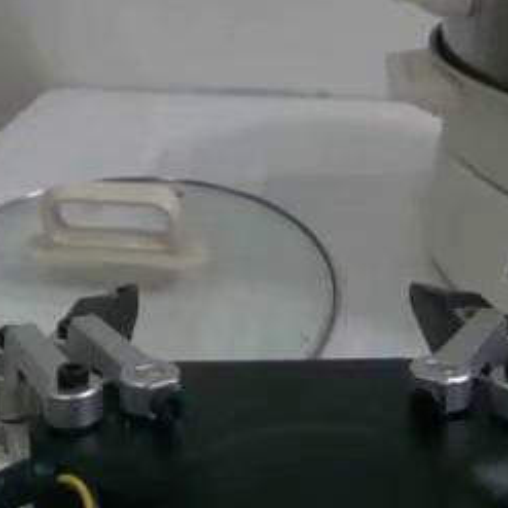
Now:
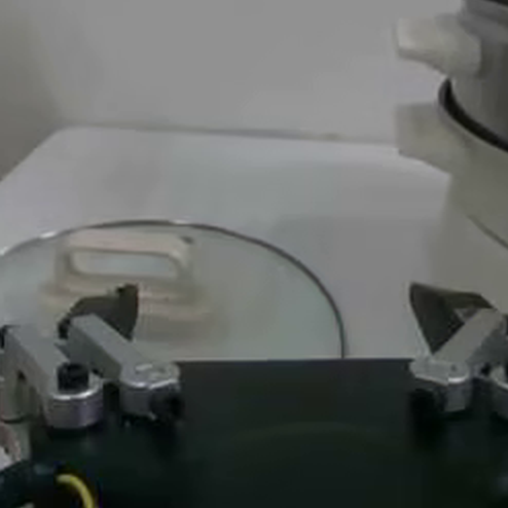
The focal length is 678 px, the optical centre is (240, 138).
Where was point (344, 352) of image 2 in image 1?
[336, 305]
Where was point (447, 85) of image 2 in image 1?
[438, 31]
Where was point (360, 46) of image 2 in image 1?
[351, 1]
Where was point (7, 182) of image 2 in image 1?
out of view
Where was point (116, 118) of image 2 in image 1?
[104, 79]
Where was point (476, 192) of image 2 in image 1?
[468, 135]
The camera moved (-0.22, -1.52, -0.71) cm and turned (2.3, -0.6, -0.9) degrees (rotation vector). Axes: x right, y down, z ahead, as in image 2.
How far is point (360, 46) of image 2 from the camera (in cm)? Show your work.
In image 1: (351, 1)
Lens distortion: small
Without the rotation = (351, 1) rotated by (-2.3, 0.6, 0.9) degrees = (359, 31)
Shift in y = 31 - 46 = -15 px
Pixels from centre = 31 - 138 = -107 px
Depth = (focal length × move down - pixels from centre × move ahead) / shift = (678 × (-1.52) - (-107) × (-0.71)) / (-15) = (-1030.56 - 75.97) / (-15) = -1106.53 / (-15) = 73.8 cm
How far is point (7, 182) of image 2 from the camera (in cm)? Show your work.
In image 1: out of view, so can't triangulate
Depth by eye ≈ 65.9 cm
